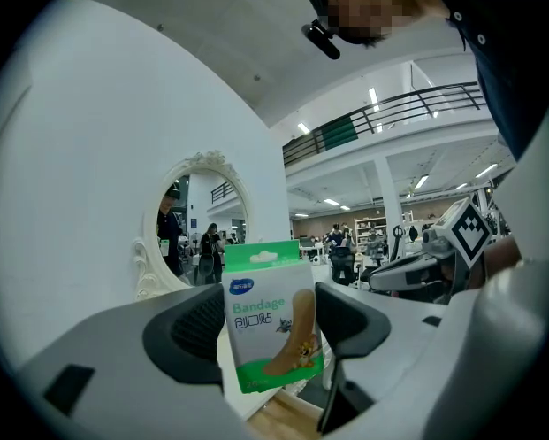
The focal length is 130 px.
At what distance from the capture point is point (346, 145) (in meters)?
2.60

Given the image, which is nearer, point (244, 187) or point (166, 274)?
point (166, 274)

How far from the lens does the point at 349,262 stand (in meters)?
2.60

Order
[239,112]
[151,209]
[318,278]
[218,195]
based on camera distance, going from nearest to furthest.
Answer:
[151,209] → [218,195] → [239,112] → [318,278]

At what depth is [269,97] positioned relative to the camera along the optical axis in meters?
4.34

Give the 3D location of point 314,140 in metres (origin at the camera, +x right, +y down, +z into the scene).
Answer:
(1.121, -2.231, 3.362)

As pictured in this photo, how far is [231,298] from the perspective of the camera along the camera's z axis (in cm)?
9.1

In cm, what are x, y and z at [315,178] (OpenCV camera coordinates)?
(109.2, -111.6, 343.2)

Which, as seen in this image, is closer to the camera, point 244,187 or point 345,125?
point 244,187

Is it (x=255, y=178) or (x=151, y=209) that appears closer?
(x=151, y=209)

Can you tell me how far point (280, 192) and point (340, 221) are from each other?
606.0cm

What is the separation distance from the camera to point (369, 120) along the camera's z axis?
2.29 meters

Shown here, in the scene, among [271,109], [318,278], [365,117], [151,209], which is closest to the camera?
[151,209]

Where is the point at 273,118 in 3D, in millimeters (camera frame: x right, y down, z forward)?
(-20, -4421, 5000)

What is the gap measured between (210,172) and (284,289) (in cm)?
70.4

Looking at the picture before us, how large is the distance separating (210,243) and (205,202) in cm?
21.2

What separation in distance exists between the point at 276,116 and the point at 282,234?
19.573ft

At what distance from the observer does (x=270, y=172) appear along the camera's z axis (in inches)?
41.51

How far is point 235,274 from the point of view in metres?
0.10

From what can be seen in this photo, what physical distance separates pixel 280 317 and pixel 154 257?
576mm

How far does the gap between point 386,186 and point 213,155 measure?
9.507ft

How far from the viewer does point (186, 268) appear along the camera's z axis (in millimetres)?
509

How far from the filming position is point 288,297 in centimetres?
9.6
